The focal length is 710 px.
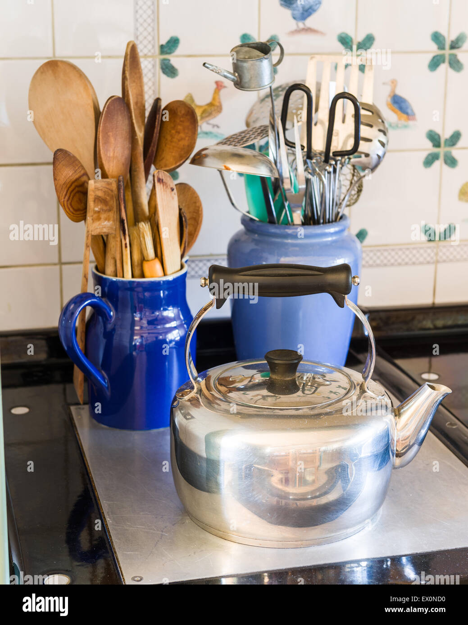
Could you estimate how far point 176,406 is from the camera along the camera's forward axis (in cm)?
65

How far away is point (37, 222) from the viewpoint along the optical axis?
985mm

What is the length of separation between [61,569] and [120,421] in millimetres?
254

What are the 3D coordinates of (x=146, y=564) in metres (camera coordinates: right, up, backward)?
(-0.07, -0.21, -0.59)

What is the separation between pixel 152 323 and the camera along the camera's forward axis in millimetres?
798

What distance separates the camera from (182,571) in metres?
0.58

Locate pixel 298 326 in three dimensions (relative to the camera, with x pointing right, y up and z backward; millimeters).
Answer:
(76, -17, -833)

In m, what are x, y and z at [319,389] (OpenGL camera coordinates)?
(0.08, -0.07, -0.64)

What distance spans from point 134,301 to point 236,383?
197 millimetres

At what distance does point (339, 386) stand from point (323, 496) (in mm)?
107

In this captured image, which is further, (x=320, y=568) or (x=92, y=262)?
(x=92, y=262)

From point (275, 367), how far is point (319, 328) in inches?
8.3

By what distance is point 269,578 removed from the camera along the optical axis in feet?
1.89

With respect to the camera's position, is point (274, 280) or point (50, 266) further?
point (50, 266)

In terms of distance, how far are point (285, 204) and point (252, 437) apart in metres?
0.34

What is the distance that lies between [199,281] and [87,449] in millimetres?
351

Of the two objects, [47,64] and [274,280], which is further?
[47,64]

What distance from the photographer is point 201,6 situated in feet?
3.15

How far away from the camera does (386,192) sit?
1093 mm

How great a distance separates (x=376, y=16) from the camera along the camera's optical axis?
101 cm

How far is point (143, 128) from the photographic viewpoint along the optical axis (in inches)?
32.7
